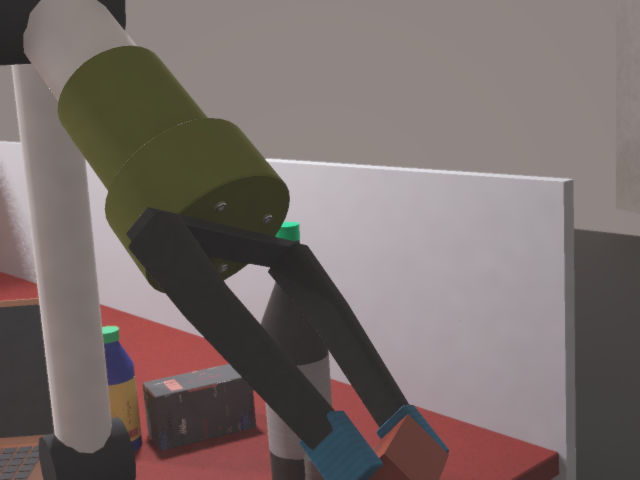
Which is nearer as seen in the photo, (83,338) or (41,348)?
(83,338)

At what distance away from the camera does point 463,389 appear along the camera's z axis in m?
1.17

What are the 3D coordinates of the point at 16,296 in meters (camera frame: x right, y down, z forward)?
(-0.672, 0.125, 2.003)

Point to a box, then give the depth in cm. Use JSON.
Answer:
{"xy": [198, 406], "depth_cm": 116.6}

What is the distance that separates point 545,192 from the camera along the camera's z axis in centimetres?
102.4

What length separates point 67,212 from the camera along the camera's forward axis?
681 mm

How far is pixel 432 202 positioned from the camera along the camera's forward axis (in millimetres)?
1153

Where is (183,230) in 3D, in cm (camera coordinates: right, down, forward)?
(-5.0, -0.4, 33.3)

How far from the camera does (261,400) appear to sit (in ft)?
4.27

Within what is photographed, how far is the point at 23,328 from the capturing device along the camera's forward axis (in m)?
1.22

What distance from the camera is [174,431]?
115.7 centimetres

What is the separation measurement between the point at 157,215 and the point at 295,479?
2.440ft

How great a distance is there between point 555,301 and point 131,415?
54.4cm

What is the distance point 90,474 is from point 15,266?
5.141 feet

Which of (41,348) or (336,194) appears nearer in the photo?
(41,348)

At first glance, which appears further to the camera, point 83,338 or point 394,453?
point 83,338

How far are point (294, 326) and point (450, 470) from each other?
0.26 metres

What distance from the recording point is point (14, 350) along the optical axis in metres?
1.21
